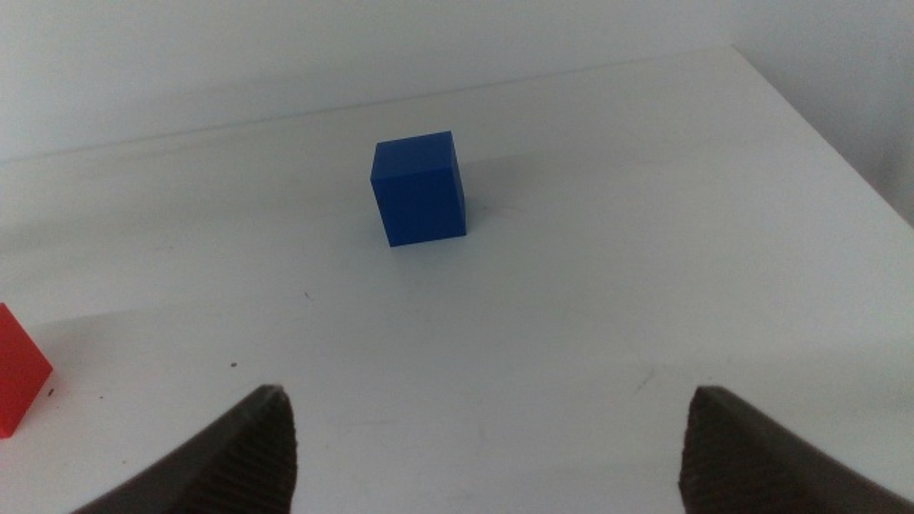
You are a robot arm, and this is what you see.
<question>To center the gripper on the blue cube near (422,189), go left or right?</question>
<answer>left</answer>
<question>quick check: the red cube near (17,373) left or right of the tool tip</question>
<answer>left</answer>
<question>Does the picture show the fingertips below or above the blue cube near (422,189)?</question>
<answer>below</answer>
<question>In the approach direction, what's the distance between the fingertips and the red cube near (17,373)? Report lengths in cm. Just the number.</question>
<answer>20.4</answer>
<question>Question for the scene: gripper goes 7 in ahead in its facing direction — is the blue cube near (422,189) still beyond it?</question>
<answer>yes</answer>
